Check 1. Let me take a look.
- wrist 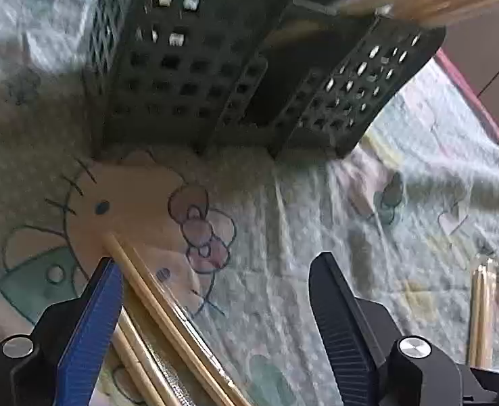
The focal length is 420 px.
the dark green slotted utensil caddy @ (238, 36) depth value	165 mm.
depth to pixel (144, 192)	187 mm.
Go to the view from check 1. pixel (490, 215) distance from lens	346 mm.
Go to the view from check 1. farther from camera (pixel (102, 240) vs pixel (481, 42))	Pixel (481, 42).
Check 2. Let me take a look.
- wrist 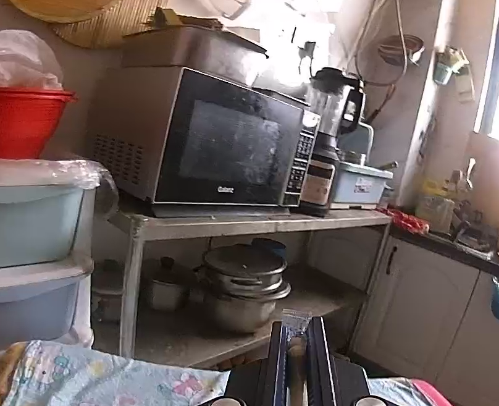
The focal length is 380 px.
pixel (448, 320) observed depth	1328 mm.
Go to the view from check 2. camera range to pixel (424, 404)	592 mm.
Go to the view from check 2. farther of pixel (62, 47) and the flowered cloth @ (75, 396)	Pixel (62, 47).
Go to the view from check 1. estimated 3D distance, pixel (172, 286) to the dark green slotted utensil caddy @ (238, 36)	108 mm.
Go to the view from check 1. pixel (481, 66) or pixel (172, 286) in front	Pixel (172, 286).
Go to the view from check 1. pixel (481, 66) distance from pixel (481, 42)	89 mm.
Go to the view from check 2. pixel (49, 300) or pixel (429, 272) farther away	Pixel (429, 272).
